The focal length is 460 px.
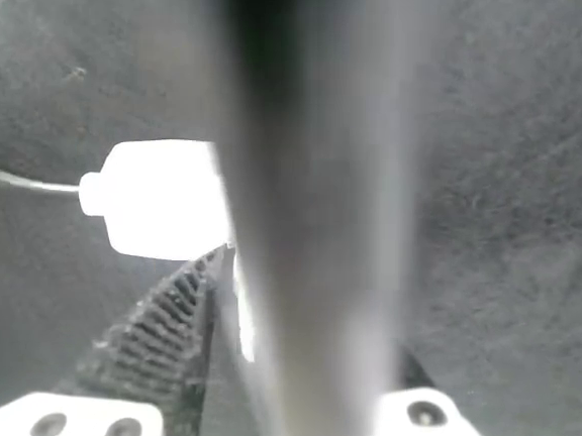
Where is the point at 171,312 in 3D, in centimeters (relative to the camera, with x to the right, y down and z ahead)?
(-2.6, 2.1, 10.0)

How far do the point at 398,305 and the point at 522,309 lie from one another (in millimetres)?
41

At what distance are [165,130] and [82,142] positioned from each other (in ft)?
0.077

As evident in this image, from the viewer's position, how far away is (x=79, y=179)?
0.127m

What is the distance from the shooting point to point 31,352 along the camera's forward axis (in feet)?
0.572

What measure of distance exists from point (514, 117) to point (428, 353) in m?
0.092

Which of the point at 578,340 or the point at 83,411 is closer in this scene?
the point at 83,411

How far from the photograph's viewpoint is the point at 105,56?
106 mm

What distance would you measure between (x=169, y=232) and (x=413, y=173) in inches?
2.71

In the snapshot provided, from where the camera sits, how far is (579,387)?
0.589 ft

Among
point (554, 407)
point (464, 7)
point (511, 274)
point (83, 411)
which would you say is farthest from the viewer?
point (554, 407)

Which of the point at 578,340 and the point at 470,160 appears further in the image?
the point at 578,340

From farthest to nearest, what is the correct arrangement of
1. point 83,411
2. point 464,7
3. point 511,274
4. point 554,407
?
1. point 554,407
2. point 511,274
3. point 464,7
4. point 83,411

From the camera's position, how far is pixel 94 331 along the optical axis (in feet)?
0.545

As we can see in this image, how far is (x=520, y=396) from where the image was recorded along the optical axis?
183 millimetres

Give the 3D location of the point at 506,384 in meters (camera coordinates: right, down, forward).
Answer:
(0.081, 0.063, 0.179)

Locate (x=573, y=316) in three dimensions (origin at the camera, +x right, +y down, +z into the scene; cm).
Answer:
(9.3, 3.2, 15.6)

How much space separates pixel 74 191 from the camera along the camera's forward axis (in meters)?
0.129

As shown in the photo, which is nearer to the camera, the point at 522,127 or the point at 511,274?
the point at 522,127

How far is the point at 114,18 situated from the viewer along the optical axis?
0.332ft

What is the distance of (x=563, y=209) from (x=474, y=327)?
0.052m

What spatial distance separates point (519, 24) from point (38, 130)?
0.390 feet

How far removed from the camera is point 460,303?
0.503 ft
